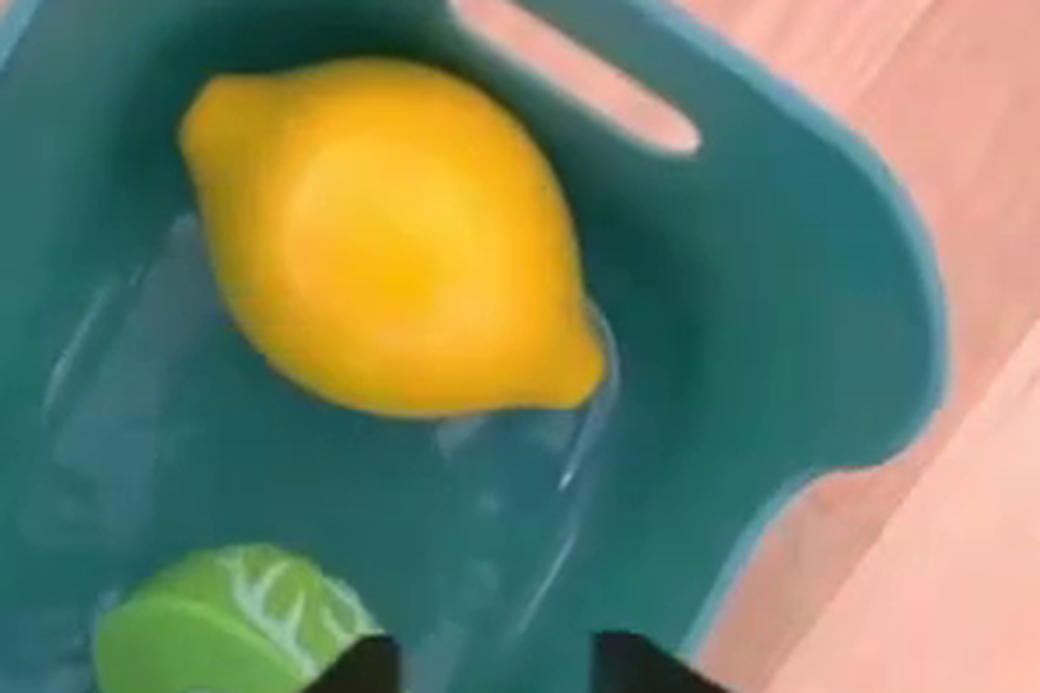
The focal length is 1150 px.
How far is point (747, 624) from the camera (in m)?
0.186
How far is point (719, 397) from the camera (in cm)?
16.2
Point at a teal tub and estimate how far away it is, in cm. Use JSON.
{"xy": [40, 432], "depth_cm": 16.5}
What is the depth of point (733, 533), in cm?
14.5
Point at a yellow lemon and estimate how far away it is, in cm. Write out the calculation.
Location: (383, 201)
Edge pixels: (345, 60), (433, 413)
Size in pixels = √((433 - 345)² + (413 - 60)²) = 364 px
True size ≈ 4.2 cm
Depth = focal length × true size / size in pixels = 1150 × 4.2 / 364 = 13.3 cm
